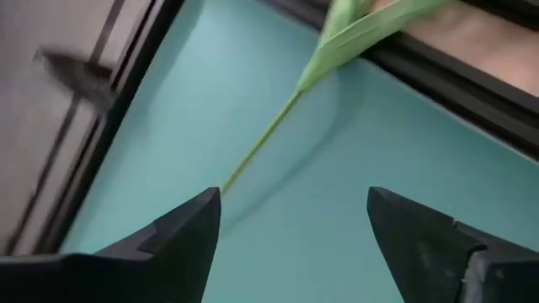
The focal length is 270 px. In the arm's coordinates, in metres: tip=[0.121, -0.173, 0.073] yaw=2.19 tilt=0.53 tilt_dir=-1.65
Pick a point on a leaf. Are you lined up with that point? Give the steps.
Leaf: at (262, 143)
Spot straight below the gripper: (344, 174)
Error right in the image ~ -0.065 m
Error up in the image ~ 0.021 m
Image right, in the arm's axes = (cos(yaw), sin(yaw)) = (cos(2.19), sin(2.19)) = (-0.580, 0.814)
Image up, in the arm's axes = (-sin(yaw), cos(yaw)) = (-0.814, -0.580)
Move = error right * image right + error up * image up = -0.065 * (-0.580, 0.814) + 0.021 * (-0.814, -0.580) = (0.021, -0.065) m
New position = tip + move = (0.121, -0.173) + (0.021, -0.065) = (0.142, -0.238) m
Distance to move = sqrt(0.021**2 + (-0.065)**2) = 0.068 m
Lined up (within 0.02 m)? 0.068 >= 0.02, so no
